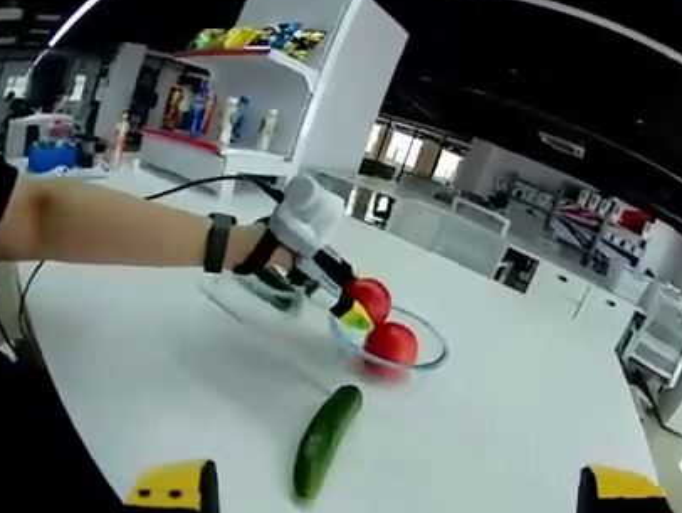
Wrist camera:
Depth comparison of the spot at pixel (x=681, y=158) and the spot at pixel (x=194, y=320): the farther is the spot at pixel (x=681, y=158).
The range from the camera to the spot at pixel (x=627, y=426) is 43.5 cm.
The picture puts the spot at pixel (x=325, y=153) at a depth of 324.0 cm.
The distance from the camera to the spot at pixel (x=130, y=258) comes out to 30.8 cm.
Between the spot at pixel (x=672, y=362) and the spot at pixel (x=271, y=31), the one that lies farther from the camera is the spot at pixel (x=672, y=362).
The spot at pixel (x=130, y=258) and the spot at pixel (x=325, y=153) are 308.4 cm apart.
